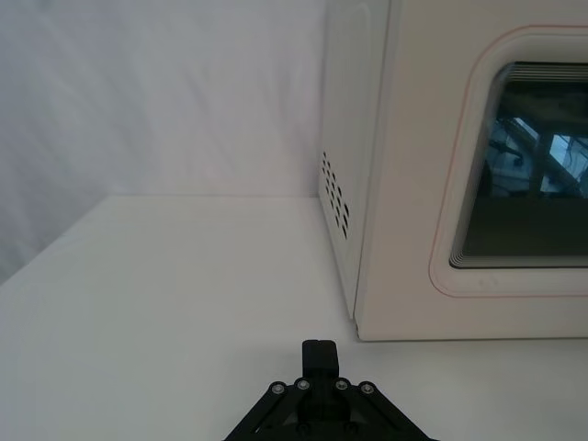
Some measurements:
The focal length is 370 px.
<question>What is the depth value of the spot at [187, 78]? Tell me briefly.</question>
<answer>The camera is separated from the spot at [187, 78] by 44.5 cm.</answer>
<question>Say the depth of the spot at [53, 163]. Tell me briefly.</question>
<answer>In camera coordinates, the spot at [53, 163] has a depth of 48.9 cm.</answer>
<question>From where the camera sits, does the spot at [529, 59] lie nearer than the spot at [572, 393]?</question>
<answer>Yes.</answer>
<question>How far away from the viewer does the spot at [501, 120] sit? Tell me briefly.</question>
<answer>In this image, the depth of the spot at [501, 120] is roughly 19.1 cm.</answer>
